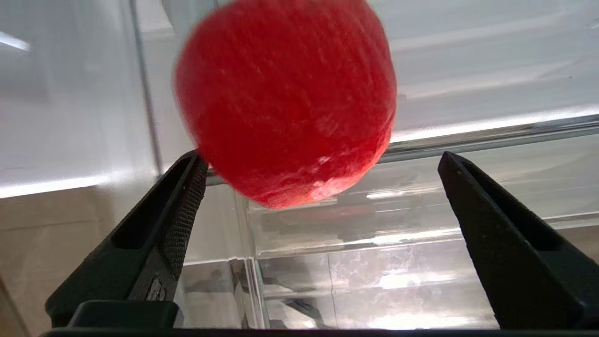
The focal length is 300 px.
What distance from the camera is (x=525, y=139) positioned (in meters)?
0.213

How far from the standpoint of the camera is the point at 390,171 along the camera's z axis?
0.721 feet

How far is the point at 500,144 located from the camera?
0.701ft

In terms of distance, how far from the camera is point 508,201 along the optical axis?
90 mm

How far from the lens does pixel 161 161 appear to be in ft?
0.610
